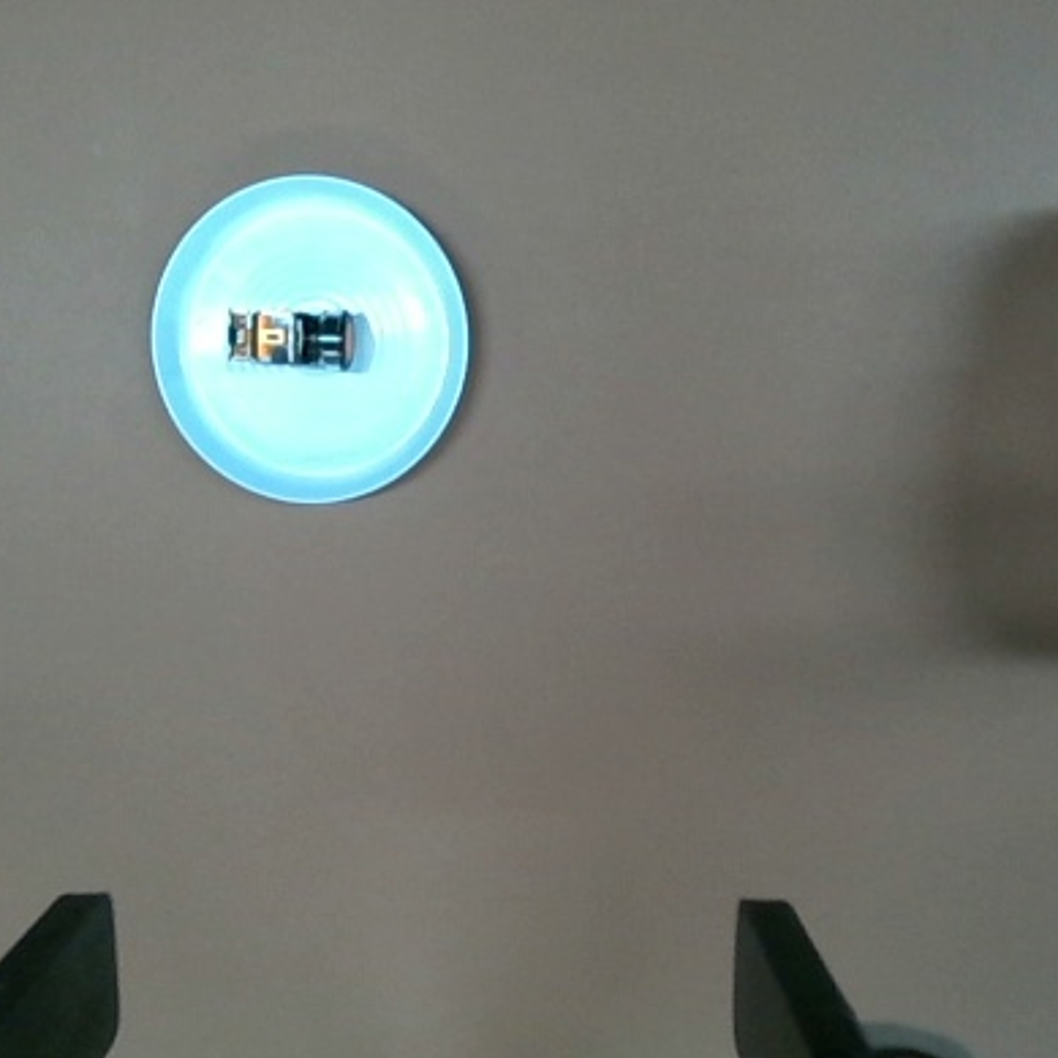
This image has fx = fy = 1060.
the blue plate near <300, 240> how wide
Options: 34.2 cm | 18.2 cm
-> 18.2 cm
